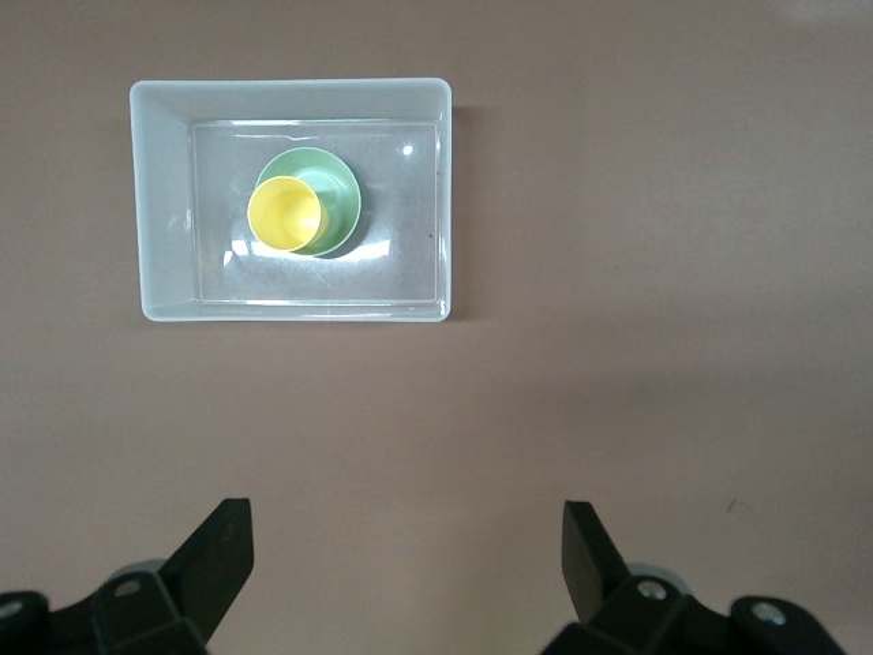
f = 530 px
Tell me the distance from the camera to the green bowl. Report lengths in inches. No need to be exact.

Measured from the camera, the green bowl is 24 inches away.

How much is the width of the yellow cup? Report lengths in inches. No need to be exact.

For the yellow cup, the width is 3 inches.

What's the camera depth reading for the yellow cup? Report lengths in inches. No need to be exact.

The camera sees the yellow cup at a depth of 22 inches.

